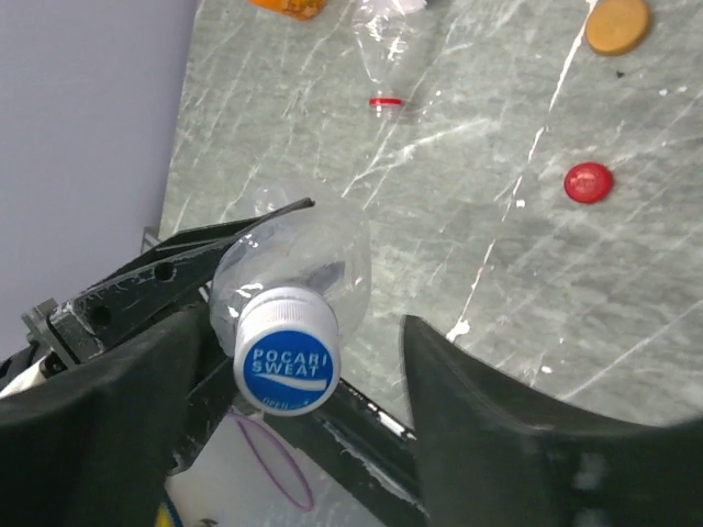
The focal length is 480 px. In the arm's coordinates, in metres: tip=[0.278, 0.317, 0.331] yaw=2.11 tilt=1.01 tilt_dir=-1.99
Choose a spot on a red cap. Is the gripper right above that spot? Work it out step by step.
Red cap: pixel (588, 183)
Where the gripper would land: (297, 321)
Offset right in the picture ~ 0.009 m
Offset up in the picture ~ 0.055 m
Picture right, in the arm's axes = (cos(yaw), sin(yaw)) = (cos(2.11), sin(2.11)) = (-0.513, 0.858)
Picture up, in the arm's axes = (-sin(yaw), cos(yaw)) = (-0.858, -0.513)
Move = offset right * picture right + offset up * picture up = 0.009 * (-0.513, 0.858) + 0.055 * (-0.858, -0.513) = (-0.052, -0.020) m
New position = tip + move = (0.278, 0.317) + (-0.052, -0.020) = (0.226, 0.297) m
Length of the move = sqrt((-0.052)**2 + (-0.020)**2) = 0.056 m
Lined up (within 0.02 m)? 0.056 >= 0.02, so no
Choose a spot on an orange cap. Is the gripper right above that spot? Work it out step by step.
Orange cap: pixel (618, 24)
Where the gripper would land: (297, 321)
Offset right in the picture ~ 0.023 m
Offset up in the picture ~ 0.167 m
Picture right, in the arm's axes = (cos(yaw), sin(yaw)) = (cos(2.11), sin(2.11)) = (-0.513, 0.858)
Picture up, in the arm's axes = (-sin(yaw), cos(yaw)) = (-0.858, -0.513)
Move = offset right * picture right + offset up * picture up = 0.023 * (-0.513, 0.858) + 0.167 * (-0.858, -0.513) = (-0.155, -0.066) m
New position = tip + move = (0.278, 0.317) + (-0.155, -0.066) = (0.123, 0.251) m
Length of the move = sqrt((-0.155)**2 + (-0.066)**2) = 0.168 m
Lined up (within 0.02 m)? 0.168 >= 0.02, so no
